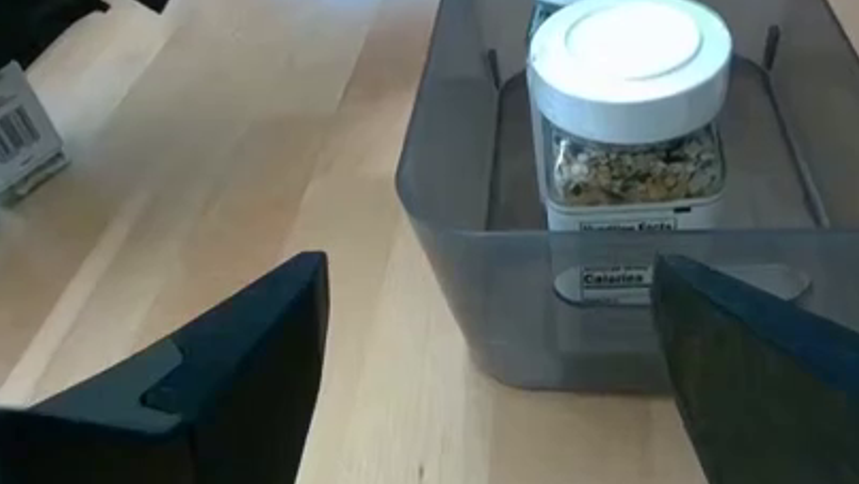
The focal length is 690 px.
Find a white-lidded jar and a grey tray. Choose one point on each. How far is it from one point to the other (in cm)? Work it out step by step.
White-lidded jar: pixel (627, 65), depth ≈ 15.1 cm
Grey tray: pixel (821, 173), depth ≈ 25.3 cm
Offset across the image ≈ 10.7 cm
Depth offset = 25.3 - 15.1 = 10.2 cm
Distance = √(offset across the image² + depth offset²) = √(10.7² + 10.2²) = 14.8 cm
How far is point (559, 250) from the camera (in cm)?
16.3
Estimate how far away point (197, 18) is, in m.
0.469
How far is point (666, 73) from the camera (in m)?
0.147
